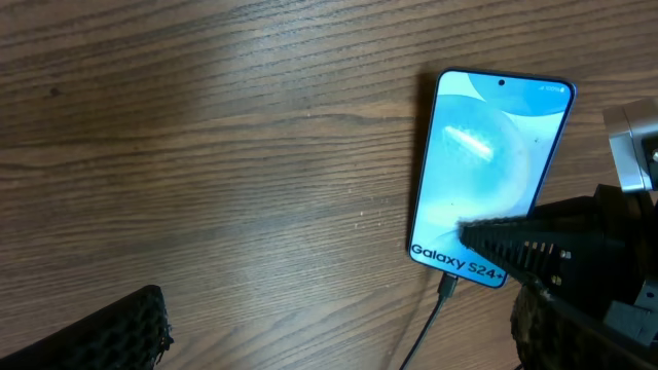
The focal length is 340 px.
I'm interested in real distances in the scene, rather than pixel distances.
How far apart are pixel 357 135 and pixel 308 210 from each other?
0.213 ft

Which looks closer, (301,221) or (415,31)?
(415,31)

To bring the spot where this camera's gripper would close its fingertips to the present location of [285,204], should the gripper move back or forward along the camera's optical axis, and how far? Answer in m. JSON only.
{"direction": "forward", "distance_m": 0.144}

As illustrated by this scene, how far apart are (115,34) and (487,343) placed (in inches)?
17.10

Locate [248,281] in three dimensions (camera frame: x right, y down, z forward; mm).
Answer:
(-62, 72, 254)

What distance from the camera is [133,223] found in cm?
21.4

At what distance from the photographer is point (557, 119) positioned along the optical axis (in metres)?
0.192

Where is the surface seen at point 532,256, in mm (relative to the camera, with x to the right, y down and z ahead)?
(138, 48, 225)

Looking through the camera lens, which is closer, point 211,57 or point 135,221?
point 211,57

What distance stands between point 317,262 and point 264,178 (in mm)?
83

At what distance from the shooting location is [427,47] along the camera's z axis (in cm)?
22.8

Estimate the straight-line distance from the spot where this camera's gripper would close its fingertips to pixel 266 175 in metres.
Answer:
0.145

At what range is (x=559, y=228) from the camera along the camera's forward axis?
201mm

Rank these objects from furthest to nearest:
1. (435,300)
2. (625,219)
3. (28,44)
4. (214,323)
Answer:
1. (435,300)
2. (214,323)
3. (625,219)
4. (28,44)

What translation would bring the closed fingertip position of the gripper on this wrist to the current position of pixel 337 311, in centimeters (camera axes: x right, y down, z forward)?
(0.8, 7.6, 19.5)

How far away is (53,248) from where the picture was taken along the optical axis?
8.10 inches

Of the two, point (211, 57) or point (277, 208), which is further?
point (277, 208)

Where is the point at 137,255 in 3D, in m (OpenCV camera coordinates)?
(-0.129, 0.047, 0.222)

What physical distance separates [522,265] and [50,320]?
12.60 inches

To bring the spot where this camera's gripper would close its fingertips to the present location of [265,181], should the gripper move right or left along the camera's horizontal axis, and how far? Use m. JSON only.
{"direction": "left", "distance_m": 0.043}

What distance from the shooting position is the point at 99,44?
176 millimetres

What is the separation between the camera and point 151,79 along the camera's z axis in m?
0.188

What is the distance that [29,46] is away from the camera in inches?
6.61

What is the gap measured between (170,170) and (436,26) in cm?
19.9

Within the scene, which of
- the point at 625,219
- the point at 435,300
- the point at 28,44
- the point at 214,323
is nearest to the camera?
the point at 28,44

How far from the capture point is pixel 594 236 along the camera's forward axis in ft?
0.611

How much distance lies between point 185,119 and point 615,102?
356 millimetres
